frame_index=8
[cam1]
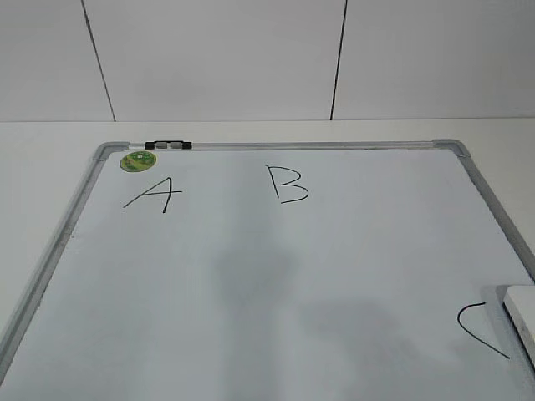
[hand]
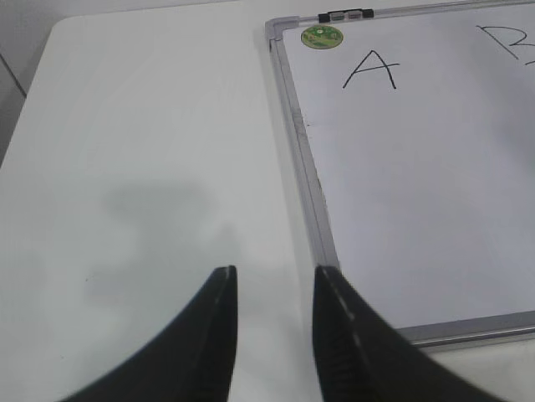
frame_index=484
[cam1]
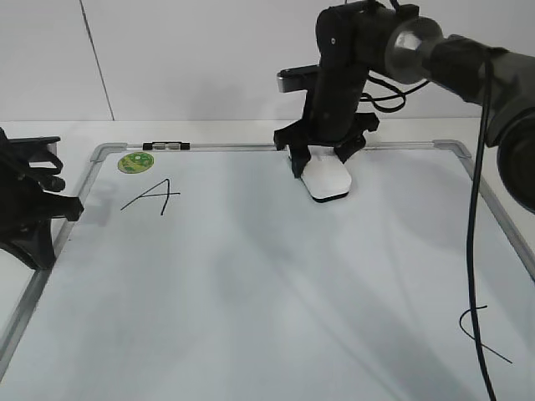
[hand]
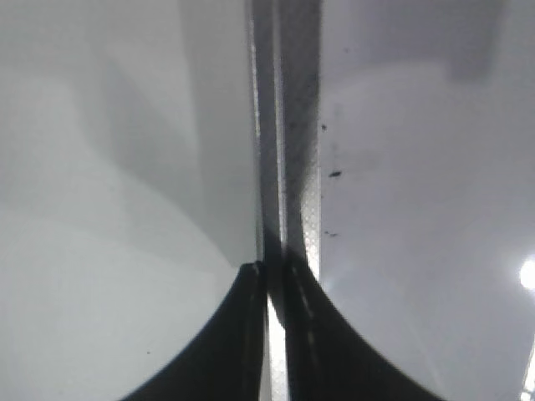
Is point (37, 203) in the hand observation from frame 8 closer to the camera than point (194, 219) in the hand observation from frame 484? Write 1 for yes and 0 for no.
0
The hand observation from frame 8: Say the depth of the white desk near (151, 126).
Approx. 47.2 centimeters
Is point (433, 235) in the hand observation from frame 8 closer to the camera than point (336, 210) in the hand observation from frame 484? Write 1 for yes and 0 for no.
0
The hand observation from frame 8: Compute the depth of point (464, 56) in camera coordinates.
Approx. 53.0 centimeters
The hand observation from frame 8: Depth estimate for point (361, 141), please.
Approx. 44.4 centimeters
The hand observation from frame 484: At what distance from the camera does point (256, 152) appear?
Approx. 11.4 centimeters
